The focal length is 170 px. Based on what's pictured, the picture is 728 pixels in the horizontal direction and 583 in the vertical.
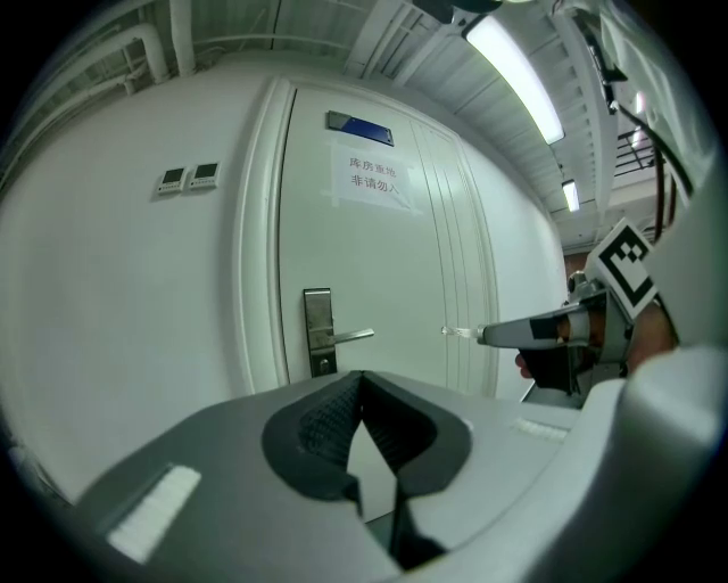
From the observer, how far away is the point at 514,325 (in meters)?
0.13

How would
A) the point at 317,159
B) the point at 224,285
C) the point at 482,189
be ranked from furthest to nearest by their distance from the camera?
1. the point at 482,189
2. the point at 317,159
3. the point at 224,285

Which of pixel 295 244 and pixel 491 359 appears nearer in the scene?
pixel 295 244

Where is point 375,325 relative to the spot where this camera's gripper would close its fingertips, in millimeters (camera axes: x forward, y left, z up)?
(376, -27, -45)

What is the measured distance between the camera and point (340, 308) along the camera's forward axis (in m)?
0.45

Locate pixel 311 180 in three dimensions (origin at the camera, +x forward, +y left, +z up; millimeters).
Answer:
(439, 153, 322)

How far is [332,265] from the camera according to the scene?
17.66 inches

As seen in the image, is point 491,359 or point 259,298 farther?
point 491,359

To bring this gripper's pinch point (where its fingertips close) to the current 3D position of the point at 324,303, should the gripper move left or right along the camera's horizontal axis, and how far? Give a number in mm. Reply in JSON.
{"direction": "left", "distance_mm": 105}

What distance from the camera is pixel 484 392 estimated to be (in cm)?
69.1

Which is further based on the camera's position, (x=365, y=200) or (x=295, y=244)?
(x=365, y=200)

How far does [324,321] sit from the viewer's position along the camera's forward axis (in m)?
0.42

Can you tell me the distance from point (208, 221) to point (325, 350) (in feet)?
1.47

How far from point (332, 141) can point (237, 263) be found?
503 millimetres

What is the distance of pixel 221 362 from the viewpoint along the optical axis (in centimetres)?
31.9

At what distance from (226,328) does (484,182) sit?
1.40m

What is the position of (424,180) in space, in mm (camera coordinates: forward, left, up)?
(627, -257, 464)

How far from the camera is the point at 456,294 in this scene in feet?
2.08

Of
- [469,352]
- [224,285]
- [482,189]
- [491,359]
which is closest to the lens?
[224,285]

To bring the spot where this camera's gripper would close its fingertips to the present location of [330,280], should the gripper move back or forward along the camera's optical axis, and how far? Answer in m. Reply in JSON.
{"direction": "forward", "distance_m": 0.333}

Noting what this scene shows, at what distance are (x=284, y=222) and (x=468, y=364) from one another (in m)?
0.86

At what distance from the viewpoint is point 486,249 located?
742 millimetres

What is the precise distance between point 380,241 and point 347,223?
114 mm

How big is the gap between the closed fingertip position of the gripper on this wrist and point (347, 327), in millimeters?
348

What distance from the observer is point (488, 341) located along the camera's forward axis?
149mm

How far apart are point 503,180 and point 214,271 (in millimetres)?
1815

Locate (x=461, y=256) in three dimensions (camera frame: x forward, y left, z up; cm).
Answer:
(66.8, -41.6, 14.5)
